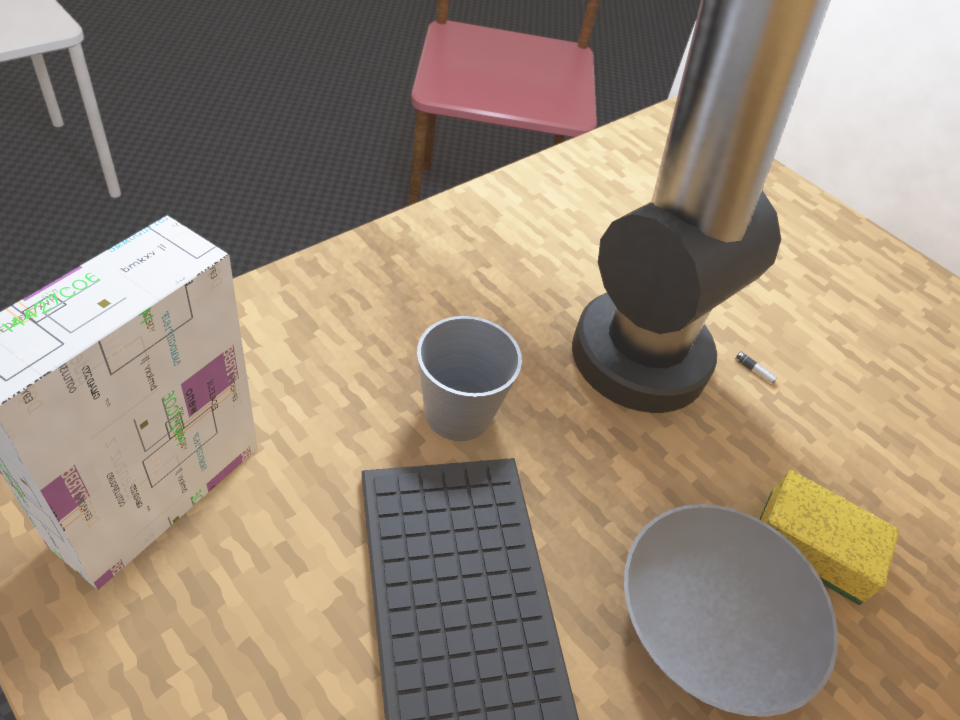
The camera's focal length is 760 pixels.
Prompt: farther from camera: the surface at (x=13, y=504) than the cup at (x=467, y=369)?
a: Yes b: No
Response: b

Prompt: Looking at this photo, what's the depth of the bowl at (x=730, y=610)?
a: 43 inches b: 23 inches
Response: b

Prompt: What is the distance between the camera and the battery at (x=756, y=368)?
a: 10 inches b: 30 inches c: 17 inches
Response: b

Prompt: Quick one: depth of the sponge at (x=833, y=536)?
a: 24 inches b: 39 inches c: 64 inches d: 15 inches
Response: a

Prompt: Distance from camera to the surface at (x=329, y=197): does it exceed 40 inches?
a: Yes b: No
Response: a

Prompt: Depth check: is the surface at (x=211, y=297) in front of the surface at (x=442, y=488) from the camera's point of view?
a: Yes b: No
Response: a

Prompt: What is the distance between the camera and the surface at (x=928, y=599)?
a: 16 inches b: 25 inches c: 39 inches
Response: b

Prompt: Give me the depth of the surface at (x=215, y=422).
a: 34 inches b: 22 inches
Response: b

